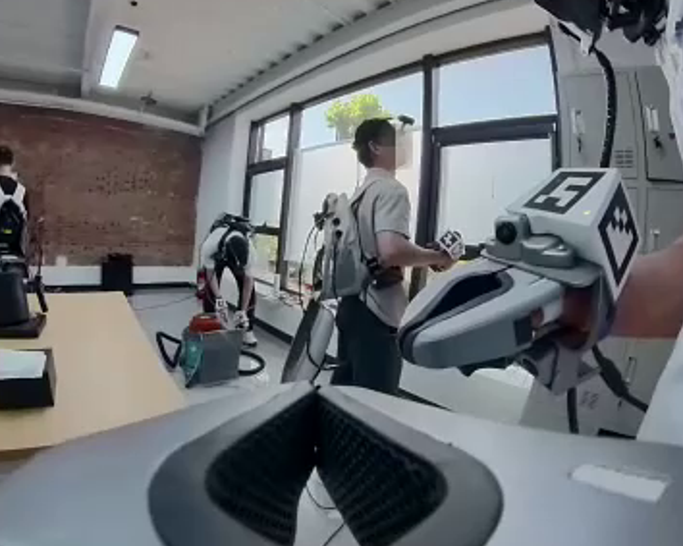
Q1. how far away is the spot at pixel (259, 328) from the camera in this shot
(Unit: feet) No need to be exact.
A1. Somewhere near 10 feet.

Q2. Identify the one closer to the camera: the spot at pixel (53, 120) or the spot at pixel (519, 394).
A2. the spot at pixel (519, 394)

Q3. Depth to the spot at pixel (311, 161), please. (Unit: feet) No need to be exact.
A3. 10 feet from the camera.

Q4. Give an estimate of the distance between the spot at pixel (369, 107) and the spot at pixel (240, 20). (Unit: feet) No need to be exact.
A4. Approximately 5 feet.

